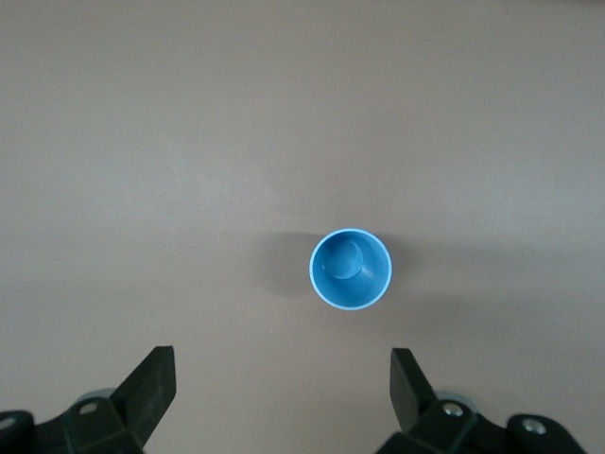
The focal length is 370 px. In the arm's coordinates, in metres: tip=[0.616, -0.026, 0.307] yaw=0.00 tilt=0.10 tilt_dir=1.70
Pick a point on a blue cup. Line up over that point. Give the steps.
Blue cup: pixel (350, 267)
Going straight down, the gripper lands at: (301, 281)
Error right in the image: about 0.063 m
Error up in the image: about 0.017 m
Image right, in the arm's axes = (cos(yaw), sin(yaw)) = (cos(0.00), sin(0.00)) = (1.000, 0.000)
Image up, in the arm's axes = (-sin(yaw), cos(yaw)) = (0.000, 1.000)
Move = error right * image right + error up * image up = 0.063 * (1.000, 0.000) + 0.017 * (0.000, 1.000) = (0.063, 0.017) m
Target = tip + move = (0.616, -0.026) + (0.063, 0.017) = (0.679, -0.009) m
Length of the move = sqrt(0.063^2 + 0.017^2) = 0.065 m
Lined up before the move (within 0.02 m)? 0.065 >= 0.02, so no
